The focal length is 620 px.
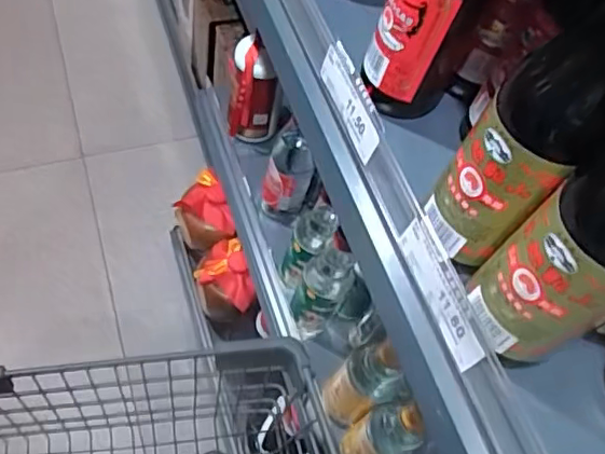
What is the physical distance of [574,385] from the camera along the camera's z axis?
17.53 inches

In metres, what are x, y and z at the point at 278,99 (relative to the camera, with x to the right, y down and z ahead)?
(-0.034, -0.170, 0.830)

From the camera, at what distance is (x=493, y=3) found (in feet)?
1.516

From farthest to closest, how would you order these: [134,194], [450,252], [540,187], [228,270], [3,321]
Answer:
[134,194], [3,321], [228,270], [450,252], [540,187]

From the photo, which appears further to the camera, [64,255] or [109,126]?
[109,126]

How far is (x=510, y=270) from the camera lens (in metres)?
0.365

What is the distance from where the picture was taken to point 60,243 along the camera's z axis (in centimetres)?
134.7

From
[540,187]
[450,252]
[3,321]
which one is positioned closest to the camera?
[540,187]

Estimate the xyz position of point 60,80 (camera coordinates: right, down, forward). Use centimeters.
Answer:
(-64.3, -39.2, 157.9)

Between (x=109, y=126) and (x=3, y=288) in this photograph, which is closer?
(x=3, y=288)

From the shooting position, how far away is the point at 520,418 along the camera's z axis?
1.325 ft

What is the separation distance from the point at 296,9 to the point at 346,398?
399mm

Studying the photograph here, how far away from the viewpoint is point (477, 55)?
1.627 feet

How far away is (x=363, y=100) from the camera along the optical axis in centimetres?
47.8

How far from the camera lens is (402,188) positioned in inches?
18.13

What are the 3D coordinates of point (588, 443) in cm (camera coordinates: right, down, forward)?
(19.0, 14.6, 44.3)

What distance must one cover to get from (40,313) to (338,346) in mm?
785

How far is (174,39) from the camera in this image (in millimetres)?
1546

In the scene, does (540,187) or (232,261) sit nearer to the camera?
(540,187)

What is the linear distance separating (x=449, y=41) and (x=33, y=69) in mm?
1423

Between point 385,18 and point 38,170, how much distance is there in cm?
118.3

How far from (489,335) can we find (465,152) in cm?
11.2

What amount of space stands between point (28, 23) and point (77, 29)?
155mm
